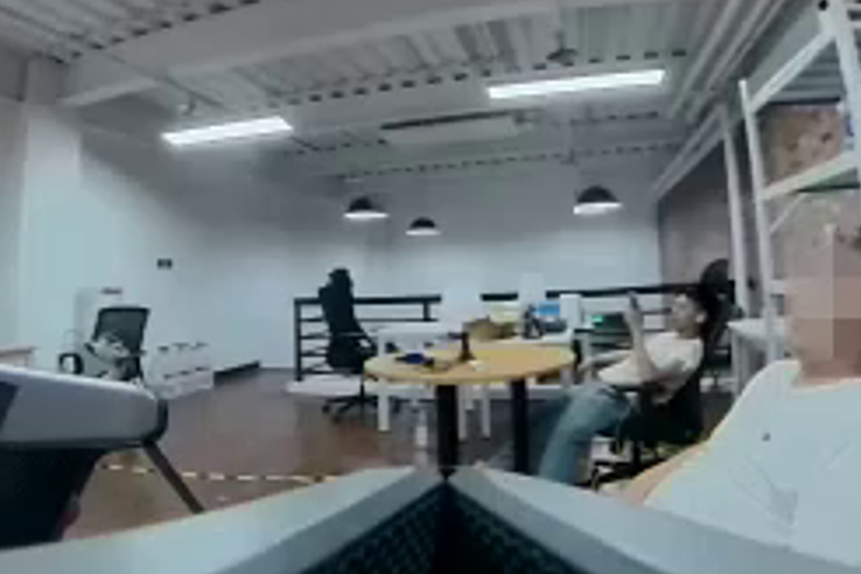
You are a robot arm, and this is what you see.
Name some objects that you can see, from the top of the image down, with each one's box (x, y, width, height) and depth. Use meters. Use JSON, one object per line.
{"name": "black office chair", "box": [318, 284, 60, 132], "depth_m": 3.762}
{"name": "black office chair", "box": [91, 304, 59, 78], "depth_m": 3.194}

